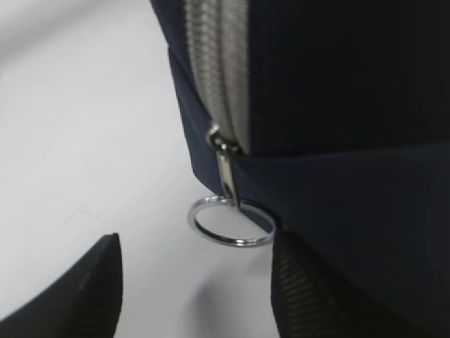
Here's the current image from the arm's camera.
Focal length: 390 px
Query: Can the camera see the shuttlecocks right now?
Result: No
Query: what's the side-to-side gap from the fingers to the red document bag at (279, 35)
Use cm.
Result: No red document bag visible
